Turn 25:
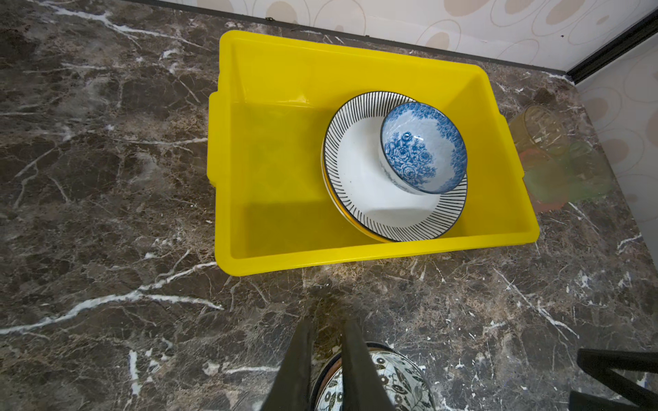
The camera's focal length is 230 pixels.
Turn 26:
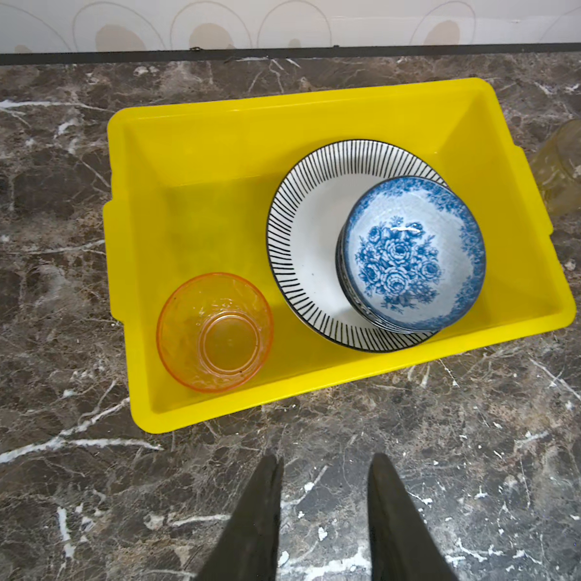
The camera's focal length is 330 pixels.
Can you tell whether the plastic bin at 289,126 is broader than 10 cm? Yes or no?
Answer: Yes.
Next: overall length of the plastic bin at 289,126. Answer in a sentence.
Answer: Taking its longest dimension, the plastic bin at 289,126 measures about 37.8 cm.
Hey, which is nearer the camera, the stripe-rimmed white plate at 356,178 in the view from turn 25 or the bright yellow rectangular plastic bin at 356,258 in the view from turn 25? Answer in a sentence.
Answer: Of the stripe-rimmed white plate at 356,178 in the view from turn 25 and the bright yellow rectangular plastic bin at 356,258 in the view from turn 25, the lower depth value goes to the bright yellow rectangular plastic bin.
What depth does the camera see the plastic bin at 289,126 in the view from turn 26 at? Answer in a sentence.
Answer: The plastic bin at 289,126 in the view from turn 26 is at a depth of 31.6 cm.
